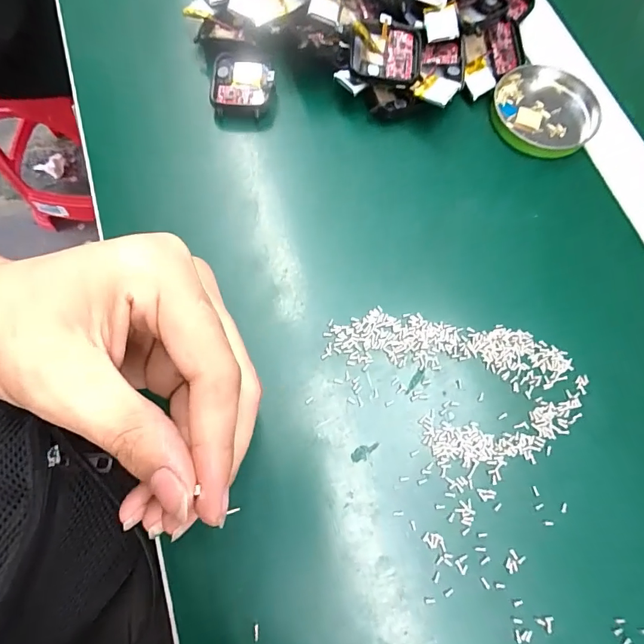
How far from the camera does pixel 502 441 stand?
0.666 ft

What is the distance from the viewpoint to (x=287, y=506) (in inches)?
7.56

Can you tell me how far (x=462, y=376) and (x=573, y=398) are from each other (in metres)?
0.06

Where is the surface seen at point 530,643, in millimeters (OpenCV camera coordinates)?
(89, 137, 177)

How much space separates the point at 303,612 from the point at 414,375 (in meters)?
0.12

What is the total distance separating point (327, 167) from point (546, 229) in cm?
14.1

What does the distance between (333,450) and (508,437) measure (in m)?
0.09

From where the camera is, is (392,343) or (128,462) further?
(392,343)

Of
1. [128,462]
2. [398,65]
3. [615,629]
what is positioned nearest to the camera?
[128,462]

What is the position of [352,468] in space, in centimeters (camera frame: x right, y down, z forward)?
(1.4, 7.0, 19.9)

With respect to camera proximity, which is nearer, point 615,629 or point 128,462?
point 128,462

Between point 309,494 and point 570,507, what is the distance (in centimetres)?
12.3

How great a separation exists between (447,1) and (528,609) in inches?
12.62

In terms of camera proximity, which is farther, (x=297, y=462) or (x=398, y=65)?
(x=398, y=65)

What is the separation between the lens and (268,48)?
257 mm

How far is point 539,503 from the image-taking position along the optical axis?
0.20 meters

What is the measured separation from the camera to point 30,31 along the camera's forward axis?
483 mm

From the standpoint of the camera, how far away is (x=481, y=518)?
0.19 m

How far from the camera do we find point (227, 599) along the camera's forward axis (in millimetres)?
179

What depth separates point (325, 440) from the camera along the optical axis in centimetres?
20.1

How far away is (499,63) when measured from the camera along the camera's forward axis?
10.72 inches

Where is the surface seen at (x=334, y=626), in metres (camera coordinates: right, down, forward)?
(0.005, 0.130, 0.177)

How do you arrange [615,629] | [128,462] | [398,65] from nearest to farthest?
[128,462] < [615,629] < [398,65]
